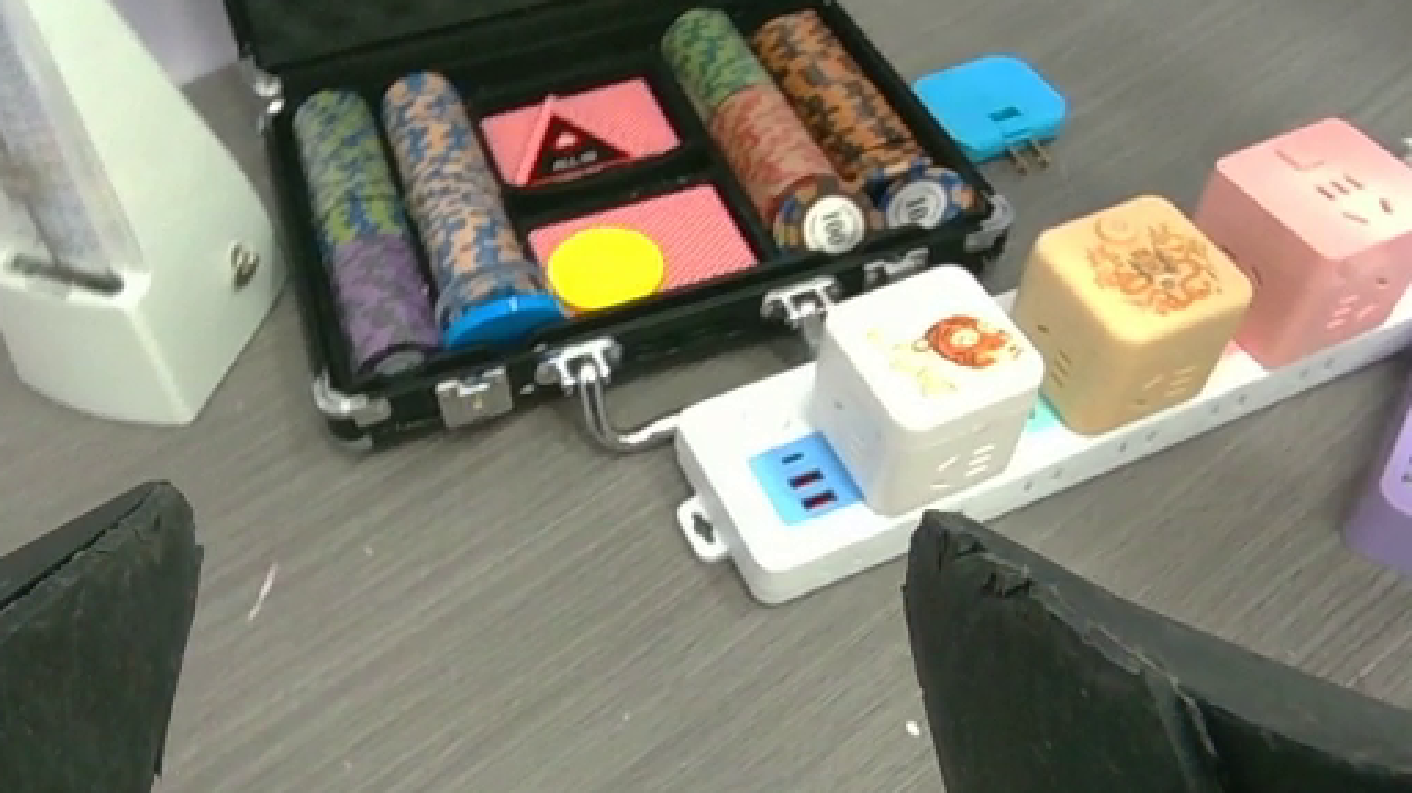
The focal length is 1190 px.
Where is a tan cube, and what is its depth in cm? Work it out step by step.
Location: (1132, 293)
Endpoints: (1099, 212), (1171, 405)
Size in pixels = sqrt((1171 - 1099)^2 + (405 - 212)^2) = 206 px
Real size ≈ 7.4 cm
Distance = focal length * real size / size in pixels = 1190 * 7.4 / 206 = 42.7 cm
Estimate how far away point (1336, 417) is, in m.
0.47
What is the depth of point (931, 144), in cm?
54.6
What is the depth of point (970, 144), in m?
0.56
